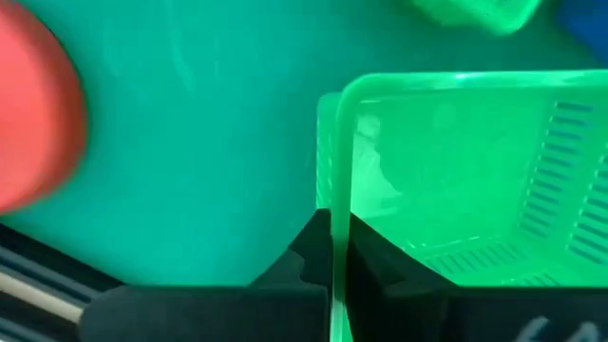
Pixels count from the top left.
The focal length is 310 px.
Input: Point [114, 189] closer than 330 millimetres to the lens? (Y/N)
Output: Y
Input: Which one is farther, camera-wise: point [515, 174] or point [313, 208]?
Output: point [313, 208]
Input: Distance of point [165, 169] from the lens? I need it in mm.
Output: 213
Input: Need the farther of point [275, 220] and point [40, 115] from the camera.
Output: point [275, 220]
Input: Can you tell how far point [306, 85] is from the camera? I need it in mm.
Output: 205
Input: So how far is point [515, 174] from point [306, 85]? I need it in mm.
Output: 137
Input: Calculate the distance from point [165, 169] to point [114, 189]. I need it in mm.
Output: 40
Input: need distance point [40, 115] to point [275, 220]
I need it in mm.
Output: 152
